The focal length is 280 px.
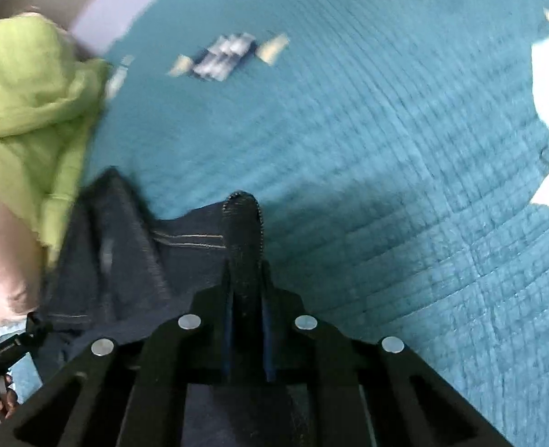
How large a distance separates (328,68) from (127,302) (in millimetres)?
277

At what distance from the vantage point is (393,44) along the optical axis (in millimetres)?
180

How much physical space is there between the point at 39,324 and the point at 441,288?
0.473 m

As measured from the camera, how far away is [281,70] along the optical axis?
0.230m

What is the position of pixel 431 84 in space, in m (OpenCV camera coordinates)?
(0.116, -0.095, 0.161)

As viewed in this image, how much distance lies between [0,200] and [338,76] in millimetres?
492

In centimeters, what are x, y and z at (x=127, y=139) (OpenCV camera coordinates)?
(-20.3, -11.5, 34.0)

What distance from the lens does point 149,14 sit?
0.475 meters

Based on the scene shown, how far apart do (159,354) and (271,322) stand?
3.6cm

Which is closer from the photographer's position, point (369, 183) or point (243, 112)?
point (369, 183)

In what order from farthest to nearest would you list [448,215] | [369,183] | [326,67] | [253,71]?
[253,71], [326,67], [369,183], [448,215]

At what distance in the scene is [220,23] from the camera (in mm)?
305

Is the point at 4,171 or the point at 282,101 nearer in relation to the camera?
the point at 282,101

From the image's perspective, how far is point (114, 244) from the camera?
0.847ft

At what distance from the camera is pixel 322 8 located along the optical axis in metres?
0.224

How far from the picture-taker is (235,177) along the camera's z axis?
225 millimetres

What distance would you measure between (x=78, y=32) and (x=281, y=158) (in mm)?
744

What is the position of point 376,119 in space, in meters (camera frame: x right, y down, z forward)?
(0.072, -0.070, 0.177)

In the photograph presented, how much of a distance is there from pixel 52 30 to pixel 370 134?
1.881ft

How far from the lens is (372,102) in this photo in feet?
0.596

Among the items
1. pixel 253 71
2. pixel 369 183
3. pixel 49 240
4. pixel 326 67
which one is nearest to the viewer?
pixel 369 183

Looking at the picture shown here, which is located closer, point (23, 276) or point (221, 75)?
point (221, 75)

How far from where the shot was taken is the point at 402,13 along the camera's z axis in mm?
180
